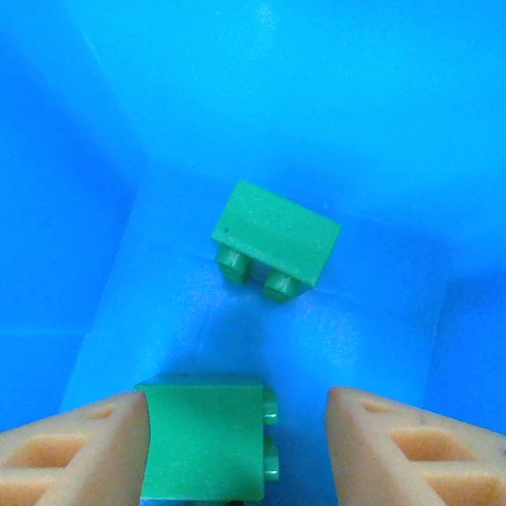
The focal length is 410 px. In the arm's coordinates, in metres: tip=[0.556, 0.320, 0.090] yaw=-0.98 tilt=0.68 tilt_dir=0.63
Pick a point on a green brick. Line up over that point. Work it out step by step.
Green brick: at (206, 436)
Where the gripper would land: (240, 397)
Offset right in the picture ≈ -0.010 m
Offset up in the picture ≈ -0.011 m
Picture right, in the arm's axes = (cos(yaw), sin(yaw)) = (cos(-0.98), sin(-0.98)) = (0.557, -0.830)
Picture up, in the arm's axes = (-sin(yaw), cos(yaw)) = (0.830, 0.557)
Move = offset right · picture right + offset up · picture up = -0.010 · (0.557, -0.830) + (-0.011) · (0.830, 0.557) = (-0.015, 0.002) m
Goal = tip + move = (0.556, 0.320) + (-0.015, 0.002) = (0.541, 0.322) m
Length of the move = √((-0.015)² + 0.002²) = 0.015 m
Lined up before the move (within 0.02 m)? 0.015 < 0.02, so yes
